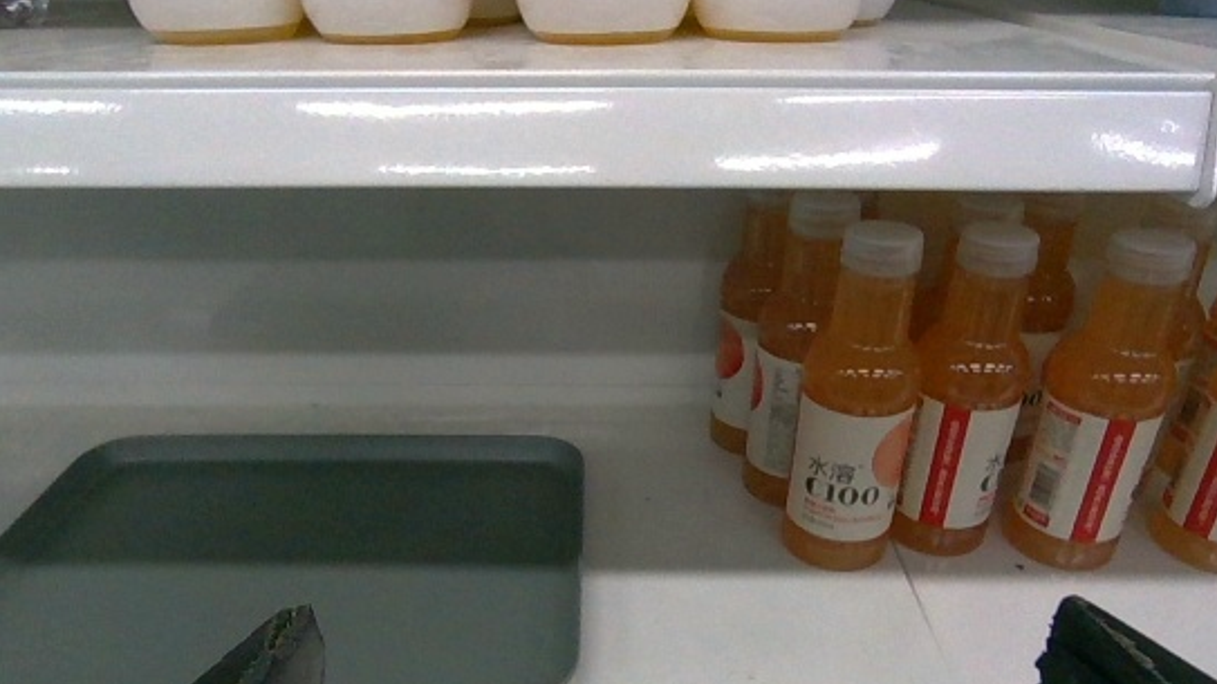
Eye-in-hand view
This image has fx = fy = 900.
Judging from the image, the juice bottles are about 0.196 metres long.
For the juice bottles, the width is 0.057 metres.
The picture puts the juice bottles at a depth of 0.497 metres.
